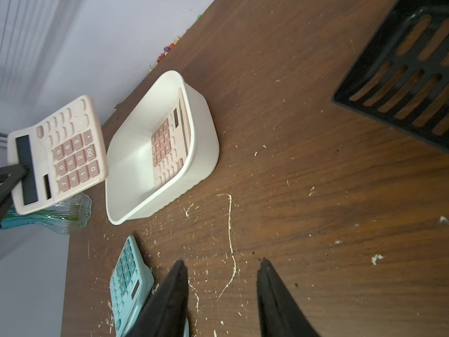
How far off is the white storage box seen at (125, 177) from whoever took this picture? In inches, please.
15.5

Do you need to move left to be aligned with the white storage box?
yes

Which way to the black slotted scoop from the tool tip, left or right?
right

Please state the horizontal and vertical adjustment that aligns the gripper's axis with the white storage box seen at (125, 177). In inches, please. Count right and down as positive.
(-7.4, 4.7)

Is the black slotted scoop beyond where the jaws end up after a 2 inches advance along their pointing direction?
yes

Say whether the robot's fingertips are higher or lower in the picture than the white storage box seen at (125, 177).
lower

